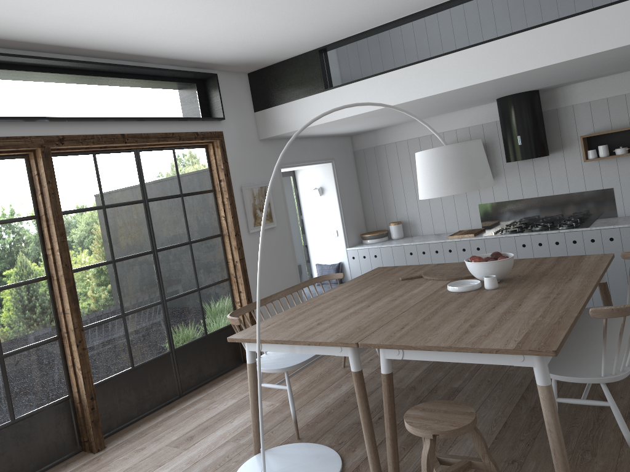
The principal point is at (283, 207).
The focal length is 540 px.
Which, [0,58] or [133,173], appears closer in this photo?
[0,58]

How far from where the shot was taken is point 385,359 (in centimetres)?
278

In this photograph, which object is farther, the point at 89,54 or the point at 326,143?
the point at 326,143

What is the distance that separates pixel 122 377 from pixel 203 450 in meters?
1.02

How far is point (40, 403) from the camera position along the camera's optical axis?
369cm

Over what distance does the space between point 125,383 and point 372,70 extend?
11.0 feet

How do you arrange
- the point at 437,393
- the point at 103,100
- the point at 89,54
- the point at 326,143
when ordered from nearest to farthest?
the point at 437,393
the point at 89,54
the point at 103,100
the point at 326,143

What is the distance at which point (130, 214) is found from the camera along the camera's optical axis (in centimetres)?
444

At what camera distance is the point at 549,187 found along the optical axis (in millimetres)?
5780

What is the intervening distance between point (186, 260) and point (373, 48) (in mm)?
2510

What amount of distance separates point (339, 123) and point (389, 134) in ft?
5.39

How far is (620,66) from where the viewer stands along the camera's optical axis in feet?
15.6

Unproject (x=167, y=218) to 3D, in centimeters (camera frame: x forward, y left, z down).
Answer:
(474, 101, 10)

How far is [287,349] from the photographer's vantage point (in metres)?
3.17

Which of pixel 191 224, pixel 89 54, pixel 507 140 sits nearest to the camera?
pixel 89 54

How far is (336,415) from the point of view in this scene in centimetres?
374

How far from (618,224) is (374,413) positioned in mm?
3100

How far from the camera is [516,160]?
556 cm

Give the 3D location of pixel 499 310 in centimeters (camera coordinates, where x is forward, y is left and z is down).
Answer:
(292, -116, 56)

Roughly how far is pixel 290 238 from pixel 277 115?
1326 millimetres

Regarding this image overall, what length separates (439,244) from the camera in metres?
5.99

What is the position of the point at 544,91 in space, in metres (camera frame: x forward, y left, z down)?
(5.70, -2.73, -1.21)

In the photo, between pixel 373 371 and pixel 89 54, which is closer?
pixel 89 54
